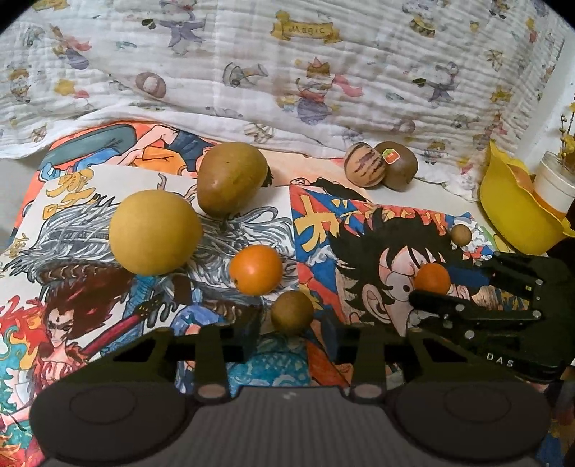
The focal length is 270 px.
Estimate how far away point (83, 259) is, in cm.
15.2
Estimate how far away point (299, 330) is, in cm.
16.0
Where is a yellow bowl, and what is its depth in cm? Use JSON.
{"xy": [510, 212], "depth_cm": 29.1}
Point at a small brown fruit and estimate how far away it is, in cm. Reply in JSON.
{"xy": [291, 313], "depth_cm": 15.7}
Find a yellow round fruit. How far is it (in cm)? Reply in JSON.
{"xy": [155, 232], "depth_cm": 14.2}
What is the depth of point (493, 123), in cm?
30.3
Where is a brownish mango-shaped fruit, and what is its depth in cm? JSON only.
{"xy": [231, 178], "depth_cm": 19.4}
